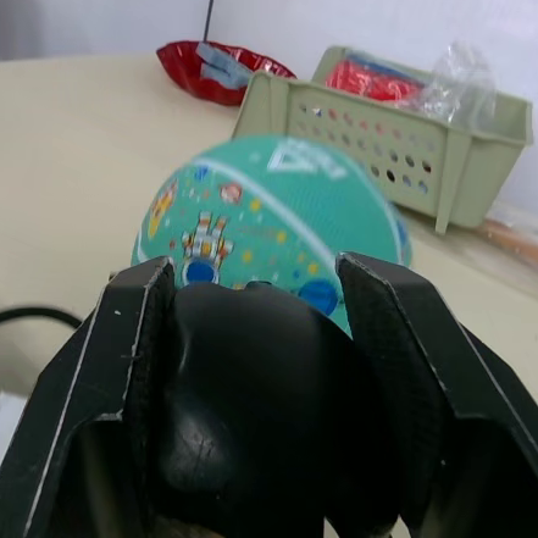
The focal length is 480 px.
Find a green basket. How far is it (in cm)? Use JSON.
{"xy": [443, 171], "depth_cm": 47.9}
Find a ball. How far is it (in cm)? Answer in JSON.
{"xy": [264, 209], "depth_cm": 23.2}
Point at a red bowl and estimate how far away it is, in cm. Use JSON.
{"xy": [179, 59], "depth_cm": 77.8}
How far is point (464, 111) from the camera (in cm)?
50.7
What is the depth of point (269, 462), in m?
0.063
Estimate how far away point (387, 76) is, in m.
0.636
